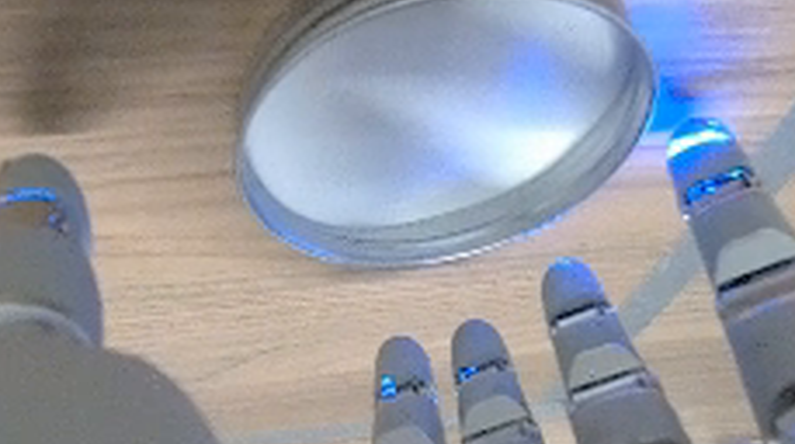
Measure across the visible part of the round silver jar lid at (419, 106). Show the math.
Physical span ~ 8.2 cm
Endpoints: (239, 187), (626, 15)
Span in pixels = sqrt((626 - 239)**2 + (187 - 15)**2) = 424 px
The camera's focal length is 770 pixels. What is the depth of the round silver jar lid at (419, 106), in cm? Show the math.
Distance from the camera = focal length * physical span / span in pixels = 770 * 8.2 / 424 = 14.9 cm
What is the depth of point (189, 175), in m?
0.18
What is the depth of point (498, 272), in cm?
24.0
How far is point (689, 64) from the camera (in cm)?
16.7
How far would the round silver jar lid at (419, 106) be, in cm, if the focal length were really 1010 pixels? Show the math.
Distance from the camera = focal length * physical span / span in pixels = 1010 * 8.2 / 424 = 19.5 cm
